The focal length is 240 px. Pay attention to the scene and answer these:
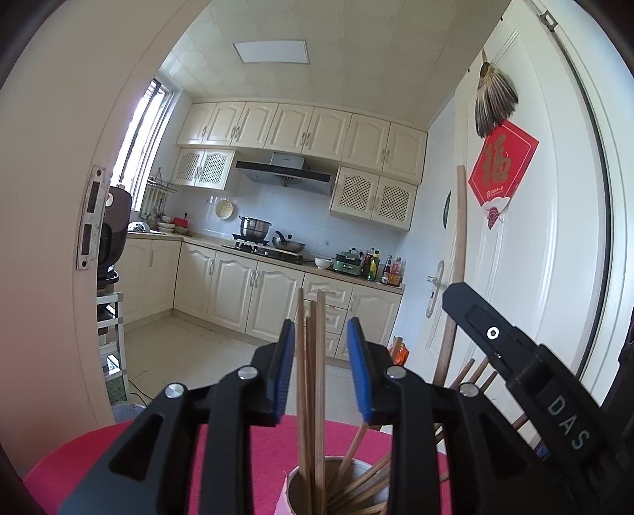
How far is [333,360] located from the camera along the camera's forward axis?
2.139m

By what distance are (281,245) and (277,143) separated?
1.030m

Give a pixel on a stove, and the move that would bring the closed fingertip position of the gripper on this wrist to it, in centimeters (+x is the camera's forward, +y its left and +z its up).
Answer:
(270, 250), offset (216.9, 43.7, 17.7)

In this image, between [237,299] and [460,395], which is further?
[237,299]

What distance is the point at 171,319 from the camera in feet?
6.852

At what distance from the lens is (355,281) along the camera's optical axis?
2127mm

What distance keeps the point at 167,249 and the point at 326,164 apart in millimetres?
1732

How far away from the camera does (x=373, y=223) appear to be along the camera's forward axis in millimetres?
2395

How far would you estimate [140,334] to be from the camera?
158.2 centimetres

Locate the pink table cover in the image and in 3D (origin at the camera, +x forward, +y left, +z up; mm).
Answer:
(269, 455), at (252, 63, -257)

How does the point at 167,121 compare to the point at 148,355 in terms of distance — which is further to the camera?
the point at 167,121

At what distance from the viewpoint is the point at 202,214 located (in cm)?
260.2

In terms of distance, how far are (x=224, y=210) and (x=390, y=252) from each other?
6.182 ft

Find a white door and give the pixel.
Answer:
(554, 277)

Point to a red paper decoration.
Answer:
(503, 166)

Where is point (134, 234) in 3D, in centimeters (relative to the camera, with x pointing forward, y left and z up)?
(149.3, 138.8, 23.6)

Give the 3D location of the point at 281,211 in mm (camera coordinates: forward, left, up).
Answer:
(2570, 375, 572)

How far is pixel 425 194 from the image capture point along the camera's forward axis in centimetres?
190.0

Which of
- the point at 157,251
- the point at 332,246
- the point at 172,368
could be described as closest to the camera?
the point at 172,368

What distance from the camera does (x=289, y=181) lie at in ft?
7.723

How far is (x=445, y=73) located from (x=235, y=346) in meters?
2.776

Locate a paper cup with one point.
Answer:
(295, 489)
